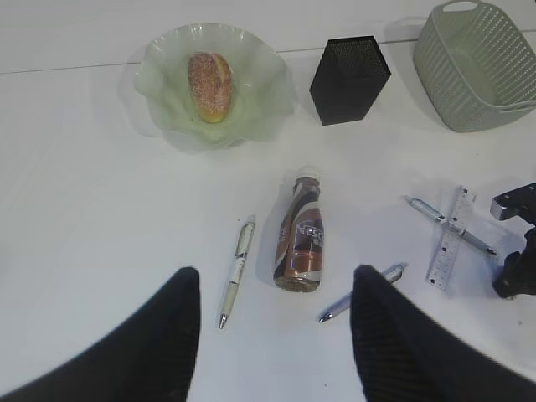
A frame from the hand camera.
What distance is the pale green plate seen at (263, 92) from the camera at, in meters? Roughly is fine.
0.63

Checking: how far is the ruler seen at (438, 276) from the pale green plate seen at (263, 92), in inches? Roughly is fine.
14

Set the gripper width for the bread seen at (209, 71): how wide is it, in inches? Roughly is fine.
2

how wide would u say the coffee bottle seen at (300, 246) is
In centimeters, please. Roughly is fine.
5

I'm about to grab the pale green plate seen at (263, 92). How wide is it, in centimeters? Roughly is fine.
22

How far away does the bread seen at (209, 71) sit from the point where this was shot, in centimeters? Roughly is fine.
57

